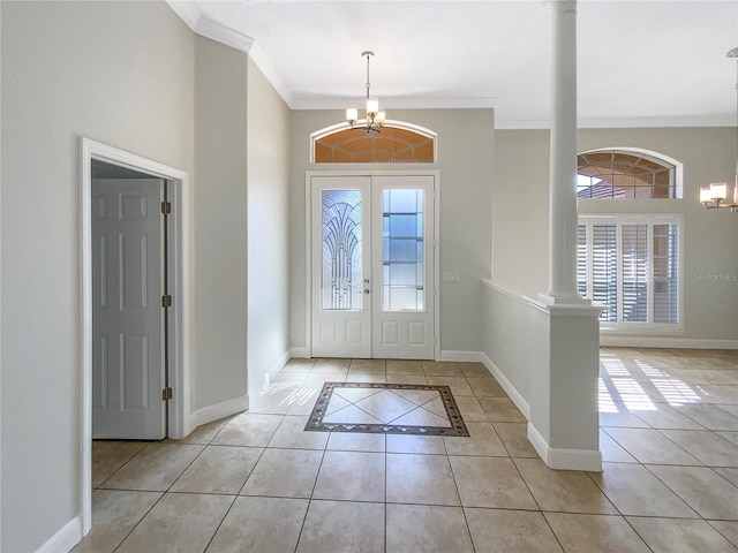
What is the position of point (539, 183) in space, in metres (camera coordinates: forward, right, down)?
(5.87, 2.58, -1.41)

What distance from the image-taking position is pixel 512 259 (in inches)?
233

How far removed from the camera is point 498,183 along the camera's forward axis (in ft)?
19.3

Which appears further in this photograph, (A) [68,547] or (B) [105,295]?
(B) [105,295]

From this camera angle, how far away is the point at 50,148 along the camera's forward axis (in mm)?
1849

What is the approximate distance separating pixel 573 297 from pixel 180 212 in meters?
2.98

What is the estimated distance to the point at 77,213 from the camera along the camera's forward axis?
6.64ft

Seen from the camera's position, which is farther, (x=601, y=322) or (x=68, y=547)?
(x=601, y=322)

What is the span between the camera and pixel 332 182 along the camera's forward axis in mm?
5164

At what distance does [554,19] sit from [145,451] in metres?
4.33

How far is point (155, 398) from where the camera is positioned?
120 inches

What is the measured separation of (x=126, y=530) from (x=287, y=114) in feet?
14.9

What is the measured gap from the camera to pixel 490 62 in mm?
4016

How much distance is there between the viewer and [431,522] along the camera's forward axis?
213cm

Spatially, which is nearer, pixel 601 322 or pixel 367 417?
pixel 367 417

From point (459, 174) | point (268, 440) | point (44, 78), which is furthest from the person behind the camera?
point (459, 174)

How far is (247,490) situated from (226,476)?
0.23 meters

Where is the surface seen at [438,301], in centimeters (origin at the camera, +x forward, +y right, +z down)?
(512, 92, 33)

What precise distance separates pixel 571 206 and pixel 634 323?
4.29 meters

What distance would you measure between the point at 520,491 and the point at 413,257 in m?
3.21

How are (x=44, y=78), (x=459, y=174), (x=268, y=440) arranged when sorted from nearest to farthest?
(x=44, y=78) < (x=268, y=440) < (x=459, y=174)

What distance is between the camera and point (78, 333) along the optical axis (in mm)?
2049

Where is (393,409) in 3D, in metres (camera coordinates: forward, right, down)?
(3.61, 0.23, 1.24)
